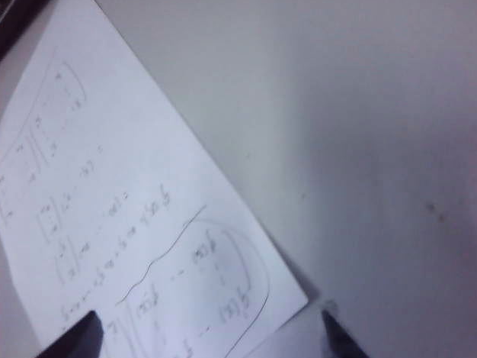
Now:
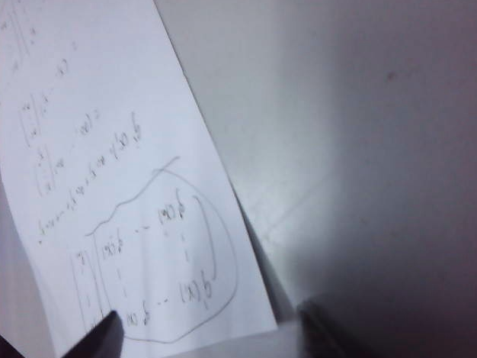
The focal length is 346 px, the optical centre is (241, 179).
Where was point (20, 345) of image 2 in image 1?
out of view
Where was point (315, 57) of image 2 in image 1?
[214, 143]
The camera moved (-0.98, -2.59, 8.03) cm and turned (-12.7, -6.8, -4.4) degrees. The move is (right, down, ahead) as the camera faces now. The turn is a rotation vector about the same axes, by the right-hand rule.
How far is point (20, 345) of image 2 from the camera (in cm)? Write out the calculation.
Same point in image 1: out of view, so can't triangulate
Estimated depth: about 29.6 cm
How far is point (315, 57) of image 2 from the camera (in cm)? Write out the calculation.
Same point in image 1: (214, 143)
Lens distortion: small
Corrected for the turn = (214, 143) rotated by (12.7, 6.8, 4.4) degrees = (261, 62)
Shift in x = 261 - 315 = -54 px
Pixels from centre = 261 - 241 = 20 px
Depth = (focal length * move right - pixels from centre * move ahead) / shift = (346 * (-0.98) - 20 * 8.03) / (-54) = (-339.08 - 160.6) / (-54) = -499.68 / (-54) = 9.3 cm
